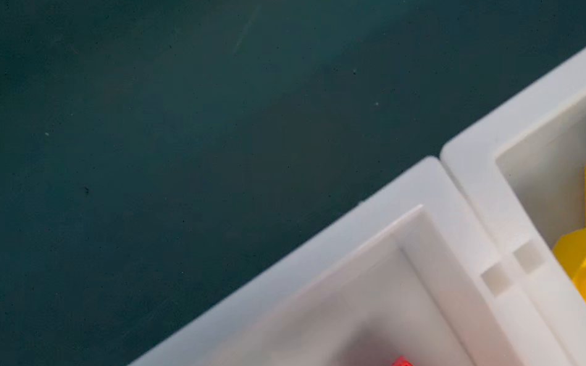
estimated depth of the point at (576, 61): 11 cm
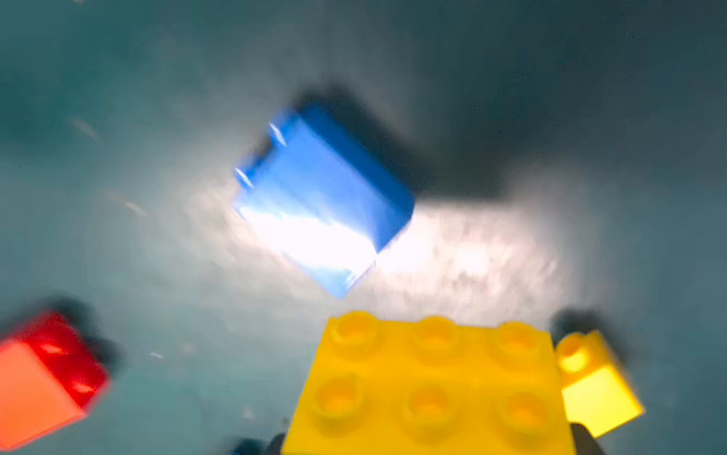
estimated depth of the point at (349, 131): 15 cm
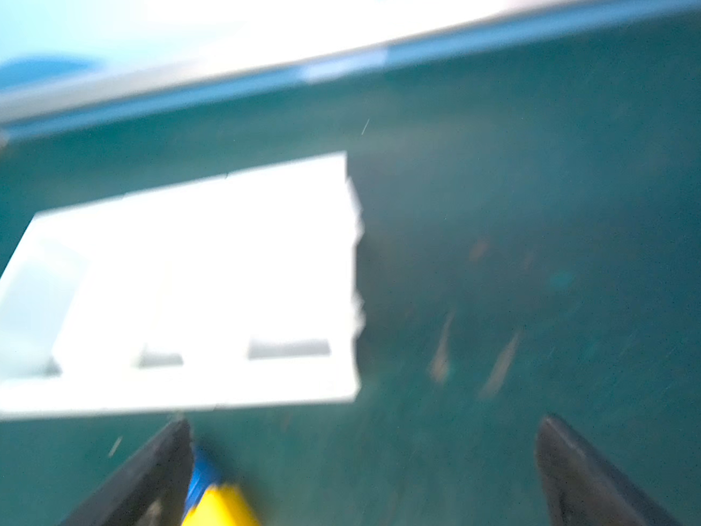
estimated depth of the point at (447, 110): 40 cm
